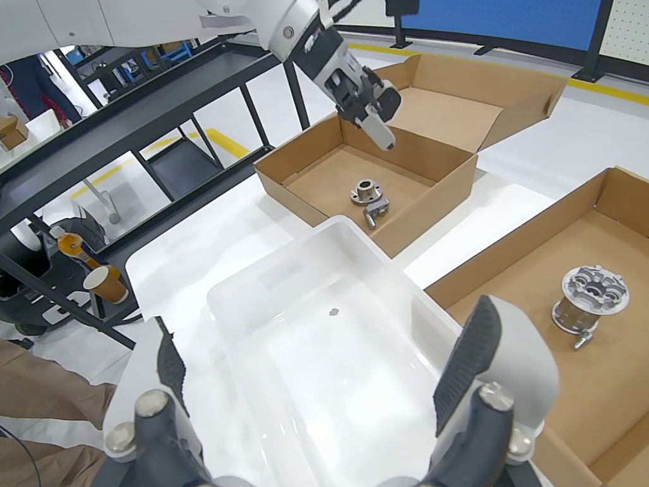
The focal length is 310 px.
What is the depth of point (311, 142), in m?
0.607
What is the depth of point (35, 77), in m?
2.119
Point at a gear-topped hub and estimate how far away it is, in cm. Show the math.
Pixel: (592, 298)
Edges: (557, 326), (614, 272)
Span in pixels = √((614 - 557)² + (326 - 272)²) = 79 px
Actual span ≈ 7.6 cm
Depth = focal length × actual span / span in pixels = 310 × 7.6 / 79 = 29.8 cm
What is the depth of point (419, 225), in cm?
44.0
